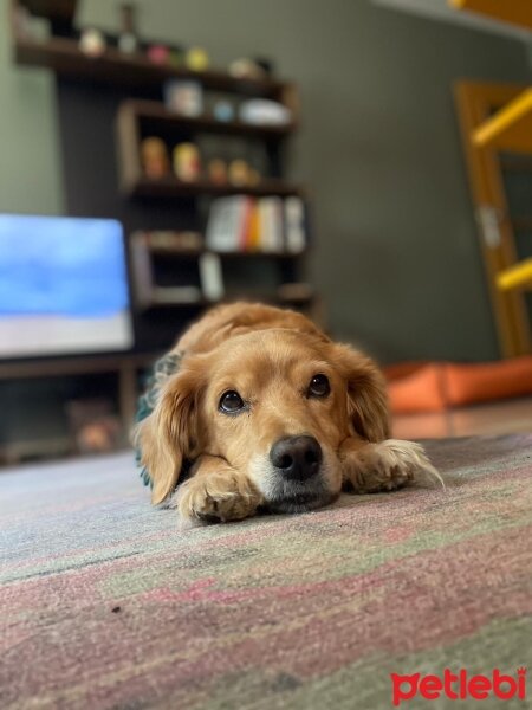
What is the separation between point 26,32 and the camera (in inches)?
151

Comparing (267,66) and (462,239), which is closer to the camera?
(267,66)

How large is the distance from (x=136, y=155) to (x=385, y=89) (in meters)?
2.69

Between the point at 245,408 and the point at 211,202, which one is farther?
the point at 211,202

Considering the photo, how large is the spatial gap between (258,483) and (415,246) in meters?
4.78

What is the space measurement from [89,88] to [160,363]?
10.6 ft

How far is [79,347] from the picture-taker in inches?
151

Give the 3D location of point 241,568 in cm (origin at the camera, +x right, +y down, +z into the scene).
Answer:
(-3, 24, 70)

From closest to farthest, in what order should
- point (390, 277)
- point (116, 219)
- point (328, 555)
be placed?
point (328, 555), point (116, 219), point (390, 277)

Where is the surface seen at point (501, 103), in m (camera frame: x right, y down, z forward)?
(2.31, -2.46, 5.94)

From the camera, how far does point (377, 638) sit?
48 cm

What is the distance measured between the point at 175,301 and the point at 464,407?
1915 mm

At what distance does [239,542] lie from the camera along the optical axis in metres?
0.83

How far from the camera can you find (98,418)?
3779mm

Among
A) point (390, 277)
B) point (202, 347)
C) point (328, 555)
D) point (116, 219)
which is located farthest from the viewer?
point (390, 277)

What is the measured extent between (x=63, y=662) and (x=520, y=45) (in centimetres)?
739

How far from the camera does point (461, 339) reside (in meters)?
5.56

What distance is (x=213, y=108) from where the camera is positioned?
460cm

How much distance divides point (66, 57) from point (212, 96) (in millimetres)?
1141

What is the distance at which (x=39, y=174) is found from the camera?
161 inches

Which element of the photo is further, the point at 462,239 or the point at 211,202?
the point at 462,239

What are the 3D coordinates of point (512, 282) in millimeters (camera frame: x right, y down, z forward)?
(1217, -359, 3002)

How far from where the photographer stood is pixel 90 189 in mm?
4156
